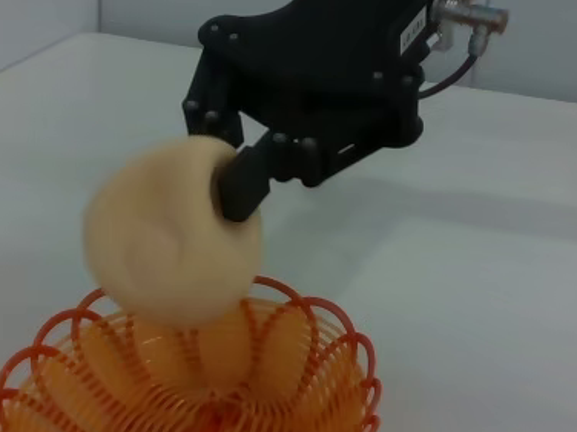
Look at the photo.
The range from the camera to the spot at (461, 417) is 41cm.
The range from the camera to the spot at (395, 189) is 64cm.
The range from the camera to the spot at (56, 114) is 70cm.
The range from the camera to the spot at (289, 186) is 62cm.
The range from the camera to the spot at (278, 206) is 59cm.
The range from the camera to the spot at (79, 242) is 51cm.
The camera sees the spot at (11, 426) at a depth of 30cm.
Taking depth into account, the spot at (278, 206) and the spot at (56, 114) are 22cm apart.
